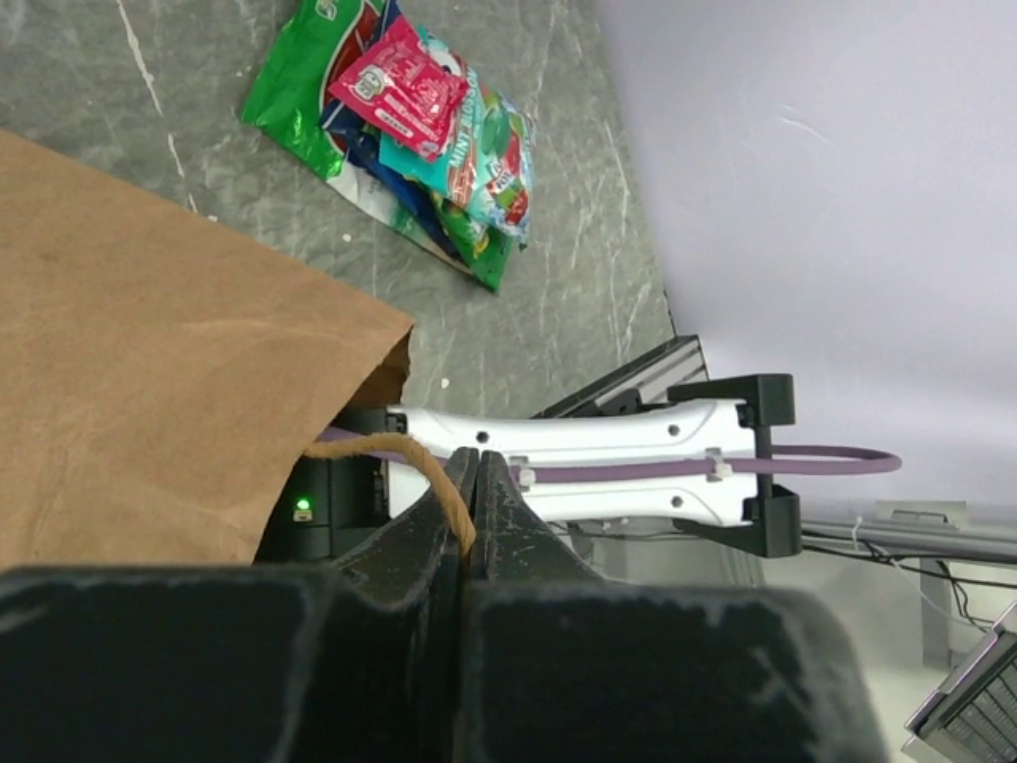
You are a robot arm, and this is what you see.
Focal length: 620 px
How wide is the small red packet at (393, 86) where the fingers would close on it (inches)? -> 3.4 inches
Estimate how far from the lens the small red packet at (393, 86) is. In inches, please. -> 18.4 inches
